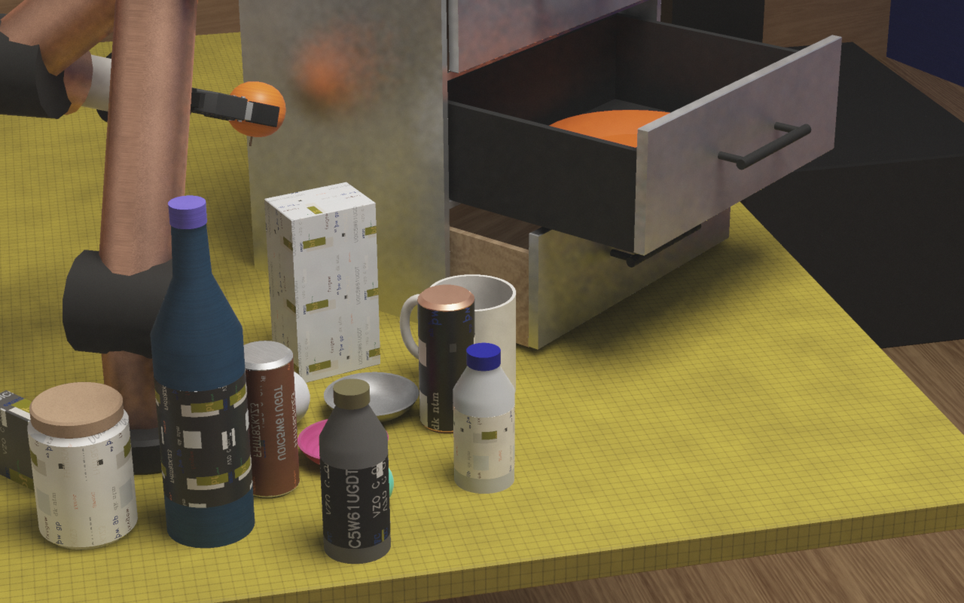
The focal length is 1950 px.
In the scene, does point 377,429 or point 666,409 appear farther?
point 666,409

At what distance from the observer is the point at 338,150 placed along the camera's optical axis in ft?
6.726

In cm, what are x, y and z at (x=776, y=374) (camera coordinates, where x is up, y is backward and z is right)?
(-7.3, -195.0, 29.4)

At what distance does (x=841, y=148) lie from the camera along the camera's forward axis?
3.750 m

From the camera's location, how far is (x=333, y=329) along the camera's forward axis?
6.339 feet

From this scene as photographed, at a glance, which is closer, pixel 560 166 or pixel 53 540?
pixel 53 540

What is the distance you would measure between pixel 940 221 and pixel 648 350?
191.4 centimetres

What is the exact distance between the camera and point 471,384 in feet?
5.603

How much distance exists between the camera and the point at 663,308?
2.094 meters

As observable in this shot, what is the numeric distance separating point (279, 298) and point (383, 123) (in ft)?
0.702

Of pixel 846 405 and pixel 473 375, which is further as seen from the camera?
pixel 846 405

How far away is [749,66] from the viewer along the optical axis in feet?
7.016

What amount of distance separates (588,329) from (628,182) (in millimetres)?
253

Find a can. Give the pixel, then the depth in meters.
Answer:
[443, 350], 1.802 meters

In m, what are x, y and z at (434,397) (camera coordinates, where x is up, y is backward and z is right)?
(-0.090, -1.825, -0.044)

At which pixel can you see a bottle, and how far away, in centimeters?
(355, 478), 160.2 centimeters

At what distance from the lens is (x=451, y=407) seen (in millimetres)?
1827

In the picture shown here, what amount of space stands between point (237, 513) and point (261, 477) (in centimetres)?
6.8

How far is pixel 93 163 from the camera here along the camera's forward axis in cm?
250.3
